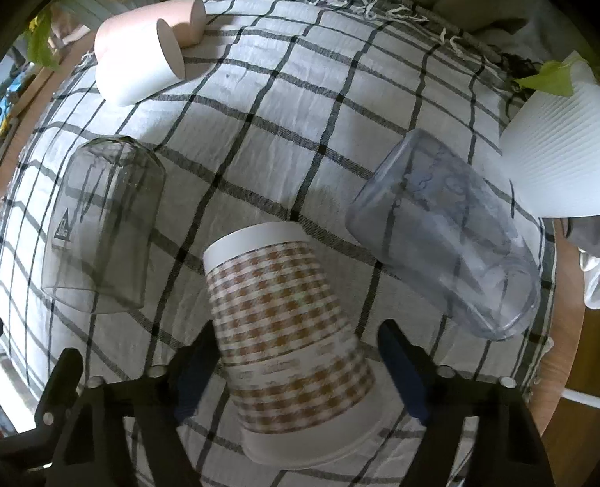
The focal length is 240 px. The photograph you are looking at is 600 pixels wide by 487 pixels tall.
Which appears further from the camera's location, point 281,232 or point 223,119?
point 223,119

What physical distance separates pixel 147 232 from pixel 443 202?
15.8 centimetres

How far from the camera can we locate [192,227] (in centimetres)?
13.7

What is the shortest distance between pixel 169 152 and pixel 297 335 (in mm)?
149

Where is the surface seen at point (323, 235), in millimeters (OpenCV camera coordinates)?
(14, -5, 141)

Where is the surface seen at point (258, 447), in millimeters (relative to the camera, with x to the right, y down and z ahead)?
(-16, 75, 64)

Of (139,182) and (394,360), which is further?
(139,182)

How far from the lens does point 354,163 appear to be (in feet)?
0.493

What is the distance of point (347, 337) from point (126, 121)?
0.754 ft

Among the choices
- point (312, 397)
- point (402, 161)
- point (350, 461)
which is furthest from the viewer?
point (350, 461)

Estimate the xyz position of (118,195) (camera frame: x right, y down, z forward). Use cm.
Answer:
(-8.8, -2.5, 9.1)

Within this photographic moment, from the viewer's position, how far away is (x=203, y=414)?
118mm

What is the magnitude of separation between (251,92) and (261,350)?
174 millimetres

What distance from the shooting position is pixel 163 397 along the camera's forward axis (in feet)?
0.187

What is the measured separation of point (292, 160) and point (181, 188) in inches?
2.92

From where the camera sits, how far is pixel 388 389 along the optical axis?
0.128 meters

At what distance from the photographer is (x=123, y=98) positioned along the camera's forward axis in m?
0.132

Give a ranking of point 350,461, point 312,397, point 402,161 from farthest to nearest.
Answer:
point 350,461, point 402,161, point 312,397

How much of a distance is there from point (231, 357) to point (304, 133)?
140 millimetres

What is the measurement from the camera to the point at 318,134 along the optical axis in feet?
0.499

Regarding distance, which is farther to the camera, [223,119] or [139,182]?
[223,119]

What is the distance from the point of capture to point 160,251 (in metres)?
0.133

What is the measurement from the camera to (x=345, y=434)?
0.063 metres
